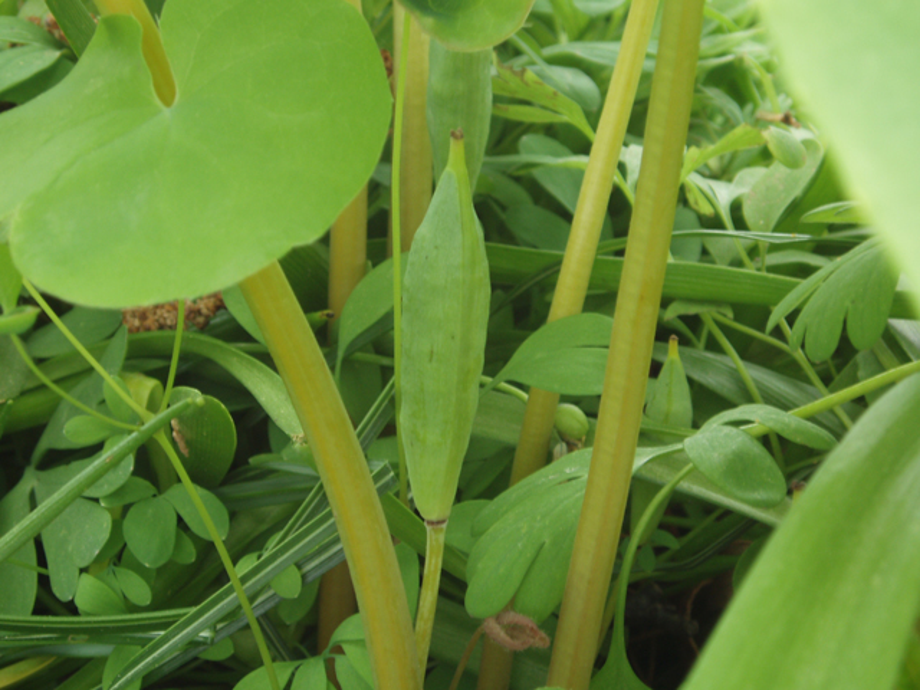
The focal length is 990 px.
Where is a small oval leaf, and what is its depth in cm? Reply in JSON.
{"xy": [778, 424], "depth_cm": 13.1}
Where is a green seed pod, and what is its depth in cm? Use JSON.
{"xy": [443, 338], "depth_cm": 11.6}
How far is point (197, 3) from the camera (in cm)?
10.2
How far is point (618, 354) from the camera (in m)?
0.114
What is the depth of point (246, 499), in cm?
17.1
